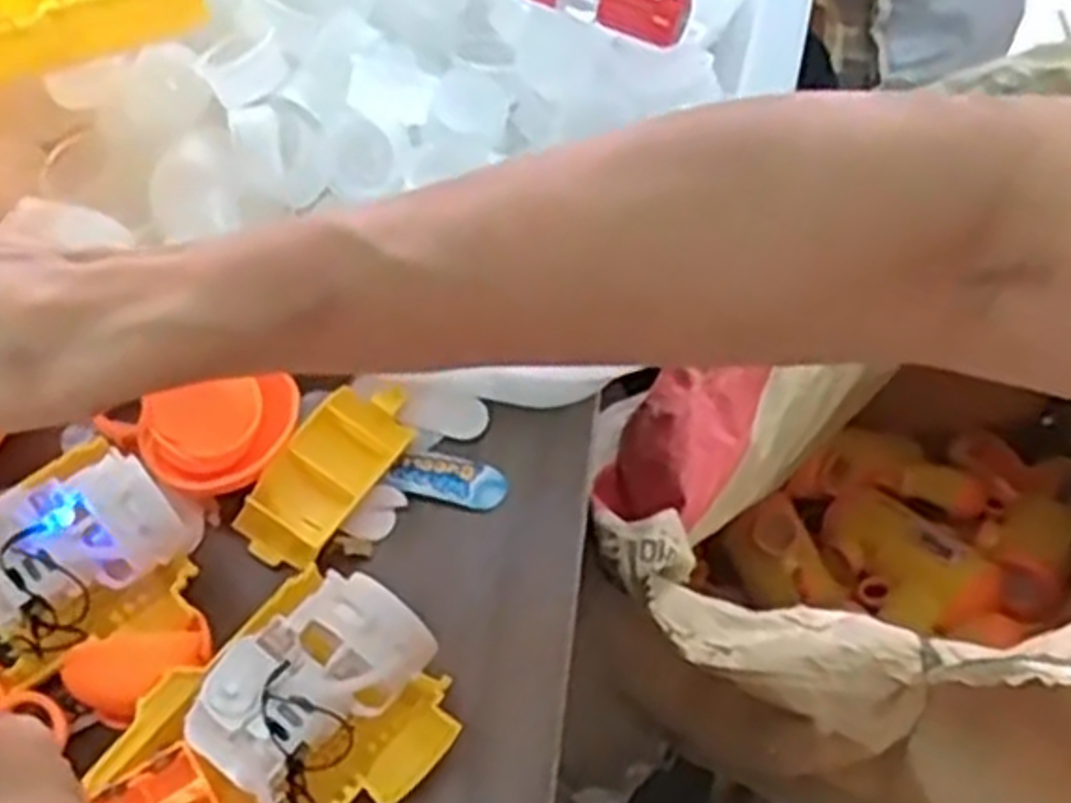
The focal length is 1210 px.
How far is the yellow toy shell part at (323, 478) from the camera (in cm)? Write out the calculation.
Edges: (398, 388), (258, 560)
Physical size ≈ 7.4 cm
Apparent size = sqrt((398 - 258)^2 + (560 - 388)^2) = 222 px
Depth = focal length * physical size / apparent size = 1210 * 7.4 / 222 = 40.3 cm
